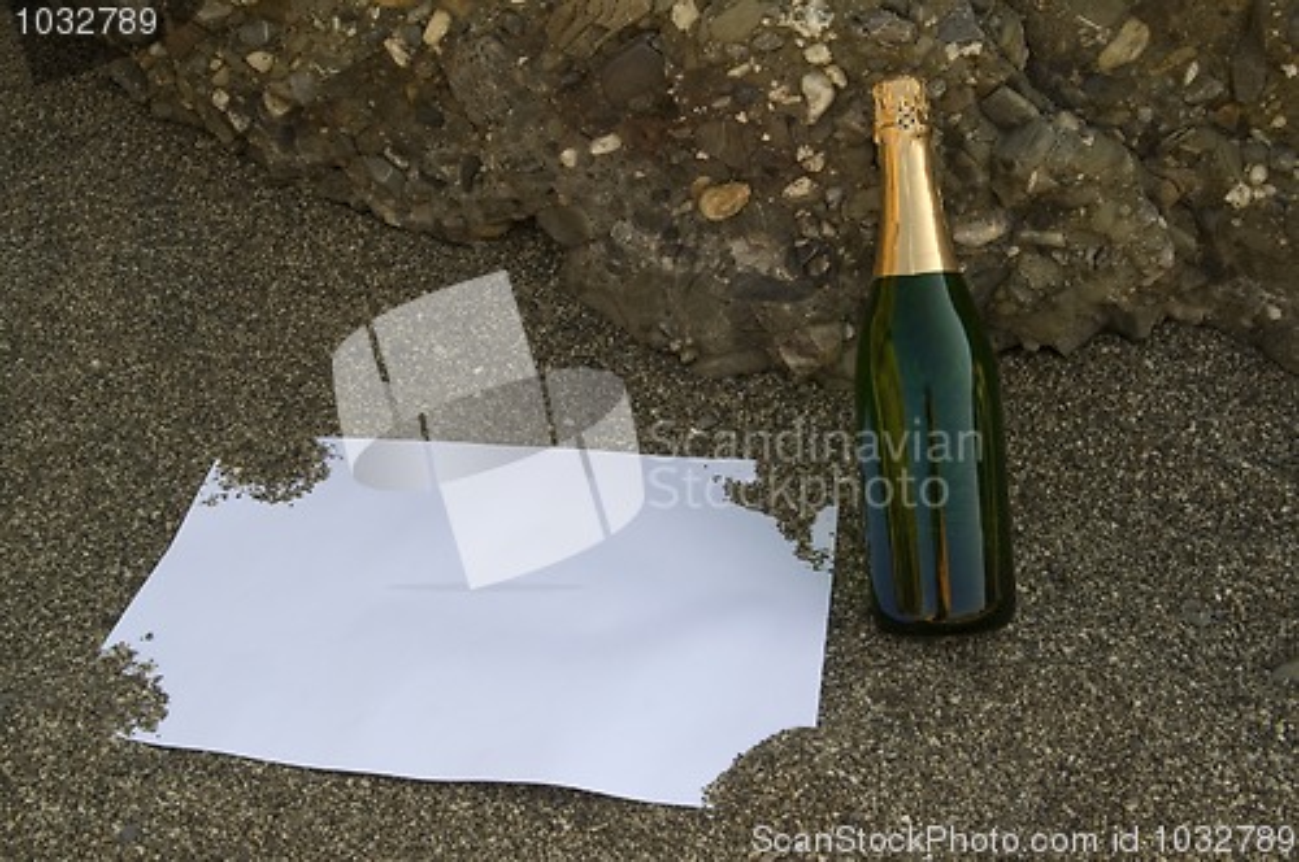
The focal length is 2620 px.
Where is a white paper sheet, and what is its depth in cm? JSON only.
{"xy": [487, 655], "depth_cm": 151.3}
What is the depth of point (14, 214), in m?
1.799
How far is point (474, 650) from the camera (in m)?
1.517
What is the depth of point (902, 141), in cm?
144.6
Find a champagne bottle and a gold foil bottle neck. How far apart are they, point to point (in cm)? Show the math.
Champagne bottle: at (926, 406), depth ≈ 146.4 cm
Gold foil bottle neck: at (908, 185), depth ≈ 145.3 cm
Difference across the image ≈ 12.3 cm
Depth difference = 146.4 − 145.3 = 1.1 cm
Straight-line distance = √(difference across the image² + depth difference²) = √(12.3² + 1.1²) = 12.3 cm
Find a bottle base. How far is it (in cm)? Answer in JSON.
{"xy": [946, 627], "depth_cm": 149.0}
